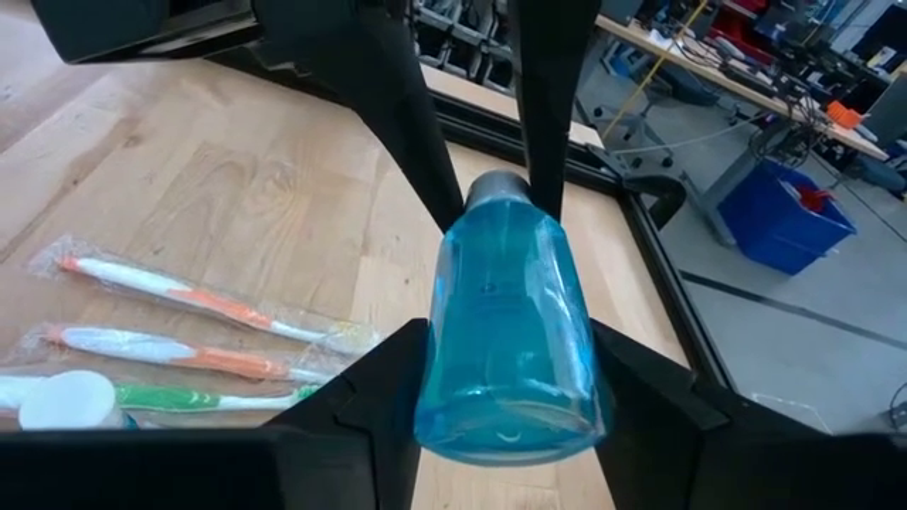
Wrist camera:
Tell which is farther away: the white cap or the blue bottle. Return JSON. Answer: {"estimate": "white cap"}
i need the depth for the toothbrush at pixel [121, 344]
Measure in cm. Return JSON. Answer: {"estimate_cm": 23.3}
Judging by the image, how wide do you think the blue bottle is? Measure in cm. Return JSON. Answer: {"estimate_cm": 3.3}
